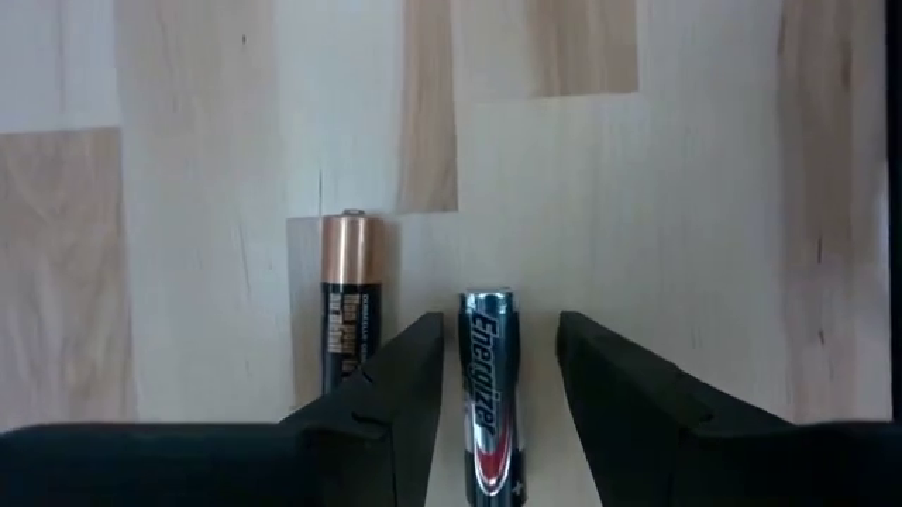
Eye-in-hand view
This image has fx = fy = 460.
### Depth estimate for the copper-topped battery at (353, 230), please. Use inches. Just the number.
3.7

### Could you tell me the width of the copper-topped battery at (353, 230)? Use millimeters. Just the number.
13

